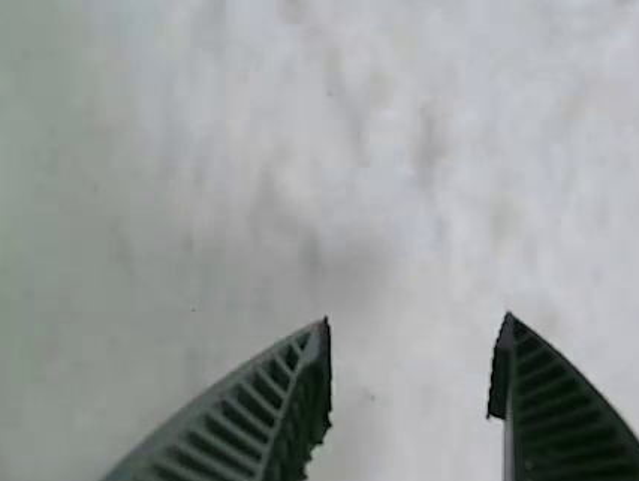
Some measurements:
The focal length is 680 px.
Which is nearer in depth, pixel <451, 331> or pixel <517, 372>?

Pixel <517, 372>

Please compute the straight-line distance between pixel <632, 239> and pixel <451, 331>.

~4.4 cm

For this image, determine the depth of pixel <632, 239>.

~14.5 cm

